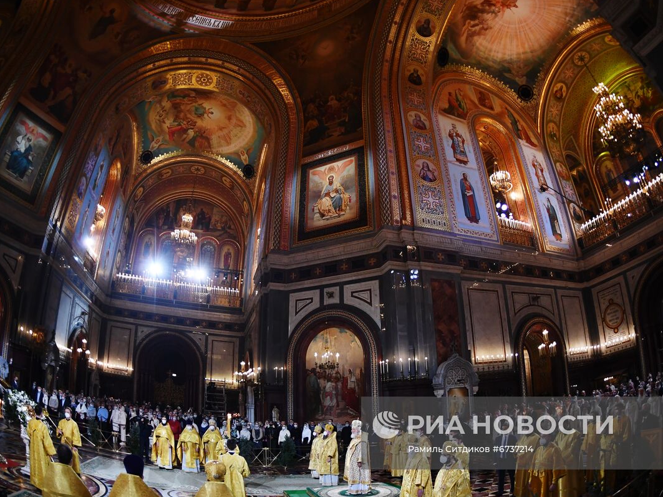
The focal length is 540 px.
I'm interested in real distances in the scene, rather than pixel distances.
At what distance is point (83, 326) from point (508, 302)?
1588cm

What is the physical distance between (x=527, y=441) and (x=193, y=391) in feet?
66.8

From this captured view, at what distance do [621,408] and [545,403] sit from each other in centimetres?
544

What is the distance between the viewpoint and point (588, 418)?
10.4m

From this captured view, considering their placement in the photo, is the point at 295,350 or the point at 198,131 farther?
the point at 198,131

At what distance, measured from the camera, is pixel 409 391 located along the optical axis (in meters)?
15.5

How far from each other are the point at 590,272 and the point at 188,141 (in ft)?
61.2

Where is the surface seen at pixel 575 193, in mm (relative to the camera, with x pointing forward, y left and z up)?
(20903, -9633, 2168)

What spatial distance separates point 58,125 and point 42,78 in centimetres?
159

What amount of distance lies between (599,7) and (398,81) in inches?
358

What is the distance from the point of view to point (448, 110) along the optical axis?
20599 mm

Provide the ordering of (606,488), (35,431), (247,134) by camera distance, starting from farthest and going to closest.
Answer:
1. (247,134)
2. (35,431)
3. (606,488)

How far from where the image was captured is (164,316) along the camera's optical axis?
2614 centimetres

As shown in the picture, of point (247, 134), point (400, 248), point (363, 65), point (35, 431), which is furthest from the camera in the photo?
point (247, 134)

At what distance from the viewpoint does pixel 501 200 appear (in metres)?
20.6

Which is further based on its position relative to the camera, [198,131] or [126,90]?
[198,131]

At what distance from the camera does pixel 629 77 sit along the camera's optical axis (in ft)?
61.9

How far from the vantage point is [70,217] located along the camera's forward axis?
64.1 ft

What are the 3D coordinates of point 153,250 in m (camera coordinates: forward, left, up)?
(29.99, 9.62, -0.09)

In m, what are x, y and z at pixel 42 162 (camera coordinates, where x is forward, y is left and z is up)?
(17.51, 9.02, 2.70)

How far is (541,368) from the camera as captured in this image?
19.0m

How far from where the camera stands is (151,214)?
30169 millimetres
